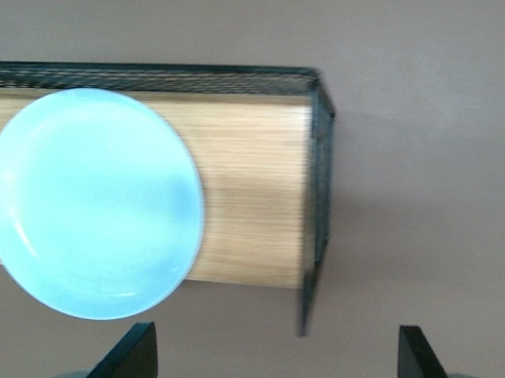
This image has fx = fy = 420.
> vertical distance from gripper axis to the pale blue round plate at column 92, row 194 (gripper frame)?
In the gripper's own frame, the pale blue round plate's up/down displacement from the approach line is 3.1 centimeters up.
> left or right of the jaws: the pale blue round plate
With the gripper as reference, the pale blue round plate sits to the left.
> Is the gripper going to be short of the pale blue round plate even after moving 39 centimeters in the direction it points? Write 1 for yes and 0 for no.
0
